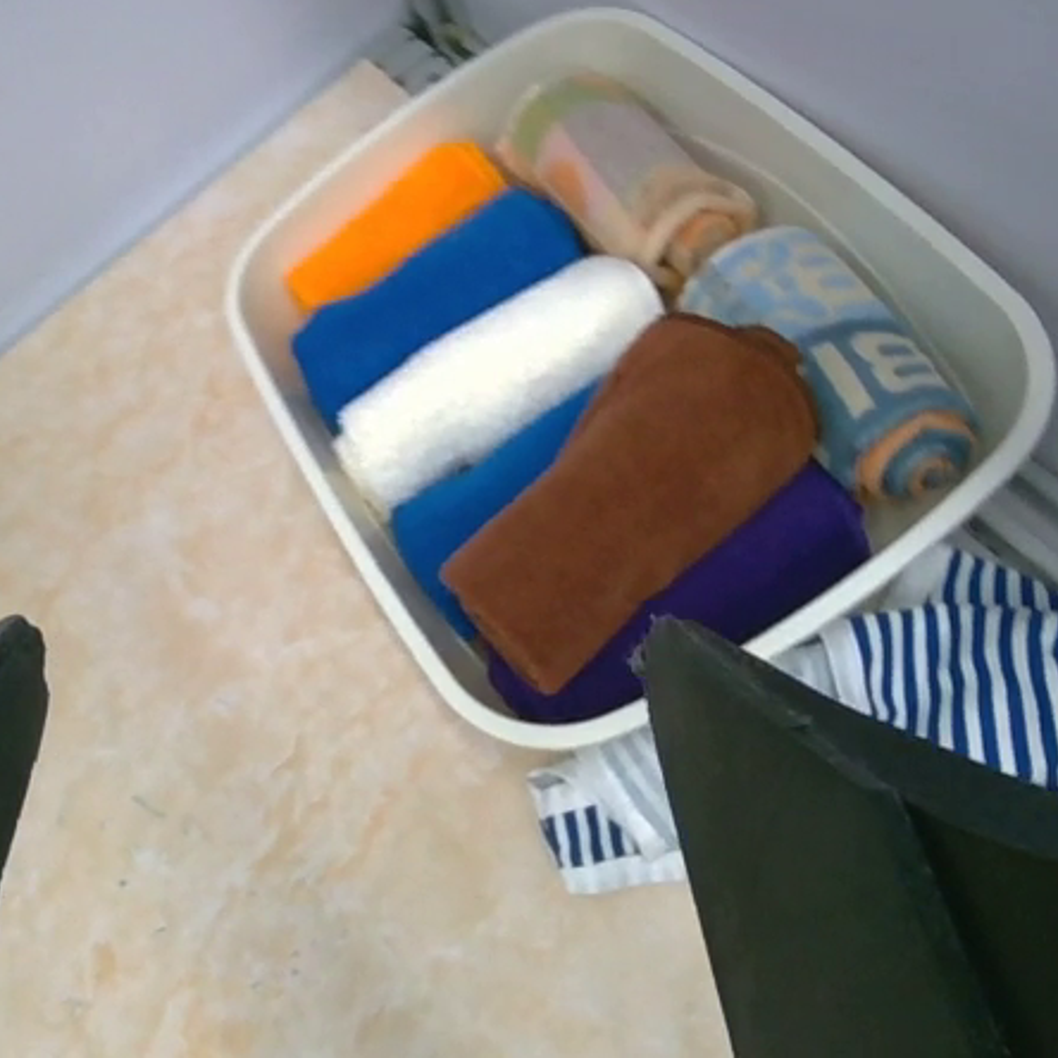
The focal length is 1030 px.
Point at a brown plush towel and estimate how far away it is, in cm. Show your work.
Pixel: (696, 427)
Edges: (486, 637), (782, 340)
Apparent span = sqrt((782 - 486)^2 + (637 - 340)^2) = 419 px
Physical span: about 16.3 cm
Depth = focal length * physical span / apparent span = 1030 * 16.3 / 419 = 40.1 cm
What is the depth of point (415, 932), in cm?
45.9
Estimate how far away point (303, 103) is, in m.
0.74
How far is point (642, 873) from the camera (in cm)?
42.4
